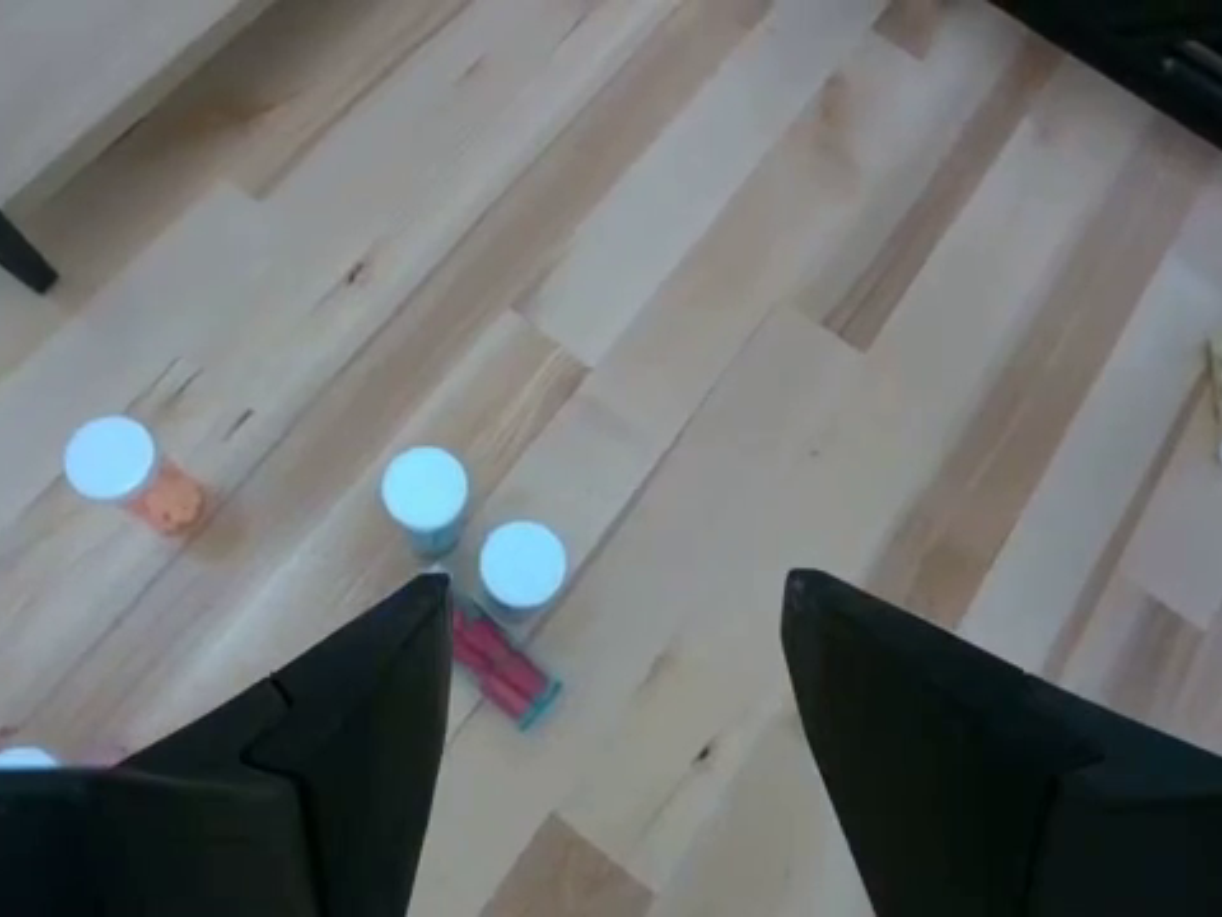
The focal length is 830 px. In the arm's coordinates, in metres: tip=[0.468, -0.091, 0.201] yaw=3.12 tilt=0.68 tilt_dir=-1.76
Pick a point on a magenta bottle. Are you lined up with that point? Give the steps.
Magenta bottle: at (500, 668)
Where the gripper would land if lowered straight down: (500, 693)
Gap right in the picture ≈ 0.000 m
Gap up in the picture ≈ 0.008 m
Picture right, in the arm's axes = (cos(yaw), sin(yaw)) = (cos(3.12), sin(3.12)) = (-1.000, 0.022)
Picture up, in the arm's axes = (-sin(yaw), cos(yaw)) = (-0.022, -1.000)
Move = gap right * picture right + gap up * picture up = 0.000 * (-1.000, 0.022) + 0.008 * (-0.022, -1.000) = (0.000, -0.008) m
Target = tip + move = (0.468, -0.091) + (0.000, -0.008) = (0.468, -0.099) m
Length of the move = sqrt(0.000^2 + (-0.008)^2) = 0.008 m
Lined up (within 0.02 m)? 0.008 < 0.02, so yes
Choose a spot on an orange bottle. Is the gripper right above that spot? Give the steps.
Orange bottle: at (110, 469)
Where the gripper would land if lowered straight down: (500, 693)
Gap right in the picture ≈ -0.123 m
Gap up in the picture ≈ 0.061 m
Picture right, in the arm's axes = (cos(yaw), sin(yaw)) = (cos(3.12), sin(3.12)) = (-1.000, 0.022)
Picture up, in the arm's axes = (-sin(yaw), cos(yaw)) = (-0.022, -1.000)
Move = gap right * picture right + gap up * picture up = -0.123 * (-1.000, 0.022) + 0.061 * (-0.022, -1.000) = (0.122, -0.064) m
Target = tip + move = (0.468, -0.091) + (0.122, -0.064) = (0.590, -0.155) m
Length of the move = sqrt(0.122^2 + (-0.064)^2) = 0.138 m
Lined up (within 0.02 m)? 0.138 >= 0.02, so no
